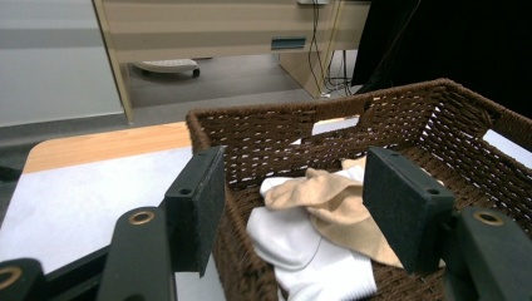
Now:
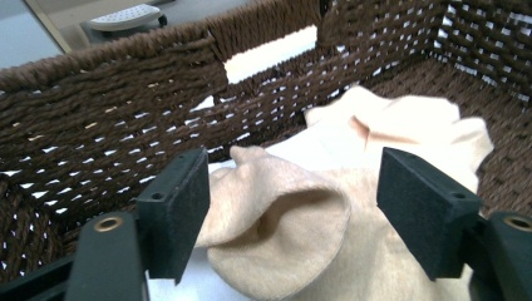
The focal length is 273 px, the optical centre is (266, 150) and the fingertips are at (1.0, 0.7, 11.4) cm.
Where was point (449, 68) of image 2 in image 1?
[428, 154]
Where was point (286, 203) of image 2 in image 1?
[347, 192]
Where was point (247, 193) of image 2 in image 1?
[325, 187]
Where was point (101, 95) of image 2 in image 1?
[258, 126]
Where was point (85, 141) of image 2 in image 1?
[240, 146]
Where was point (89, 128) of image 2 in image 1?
[245, 140]
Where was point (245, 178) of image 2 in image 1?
[322, 182]
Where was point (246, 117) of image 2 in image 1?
[312, 155]
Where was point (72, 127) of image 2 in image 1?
[239, 138]
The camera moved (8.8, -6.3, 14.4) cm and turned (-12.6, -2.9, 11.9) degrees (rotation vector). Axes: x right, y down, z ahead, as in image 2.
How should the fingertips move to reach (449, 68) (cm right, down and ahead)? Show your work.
In image 1: (428, 154)
Lens distortion: small
Without the rotation = (428, 154) rotated by (12.6, 2.9, -11.9) degrees = (444, 55)
Parallax in y = 55 - 68 = -13 px
Pixels from centre = 55 - 150 = -95 px
Depth = (focal length * move down - pixels from centre * move ahead) / parallax = (273 * (-6.3) - (-95) * 14.4) / (-13) = (-1719.9 - (-1368)) / (-13) = -351.9 / (-13) = 27.1 cm
Right of the camera ~ 18.4 cm
Down from the camera ~ -8.3 cm
From the fingertips = (right, down, depth) - fingertips = (18.4, -8.3, 27.1) - (1.0, 0.7, 11.4) = (17.4, -9.0, 15.7) cm
Would the fingertips close on that exact spot? no
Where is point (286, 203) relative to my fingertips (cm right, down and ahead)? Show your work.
In image 1: (347, 192)
Lens distortion: small
Without the rotation = (347, 192) rotated by (12.6, 2.9, -11.9) degrees = (363, 113)
Parallax in y = 113 - 203 = -90 px
Pixels from centre = 113 - 150 = -37 px
Depth = (focal length * move down - pixels from centre * move ahead) / parallax = (273 * (-6.3) - (-37) * 14.4) / (-90) = (-1719.9 - (-532.8)) / (-90) = -1187.1 / (-90) = 13.2 cm
Right of the camera = (x - centre x) * depth / focal length = (286 - 266) * 13.2 / 273 = 1.0 cm
Down from the camera = (y - centre y) * depth / focal length = (203 - 150) * 13.2 / 273 = 2.6 cm
From the fingertips = (right, down, depth) - fingertips = (1.0, 2.6, 13.2) - (1.0, 0.7, 11.4) = (0.0, 1.9, 1.8) cm
Would the fingertips close on that exact spot? no
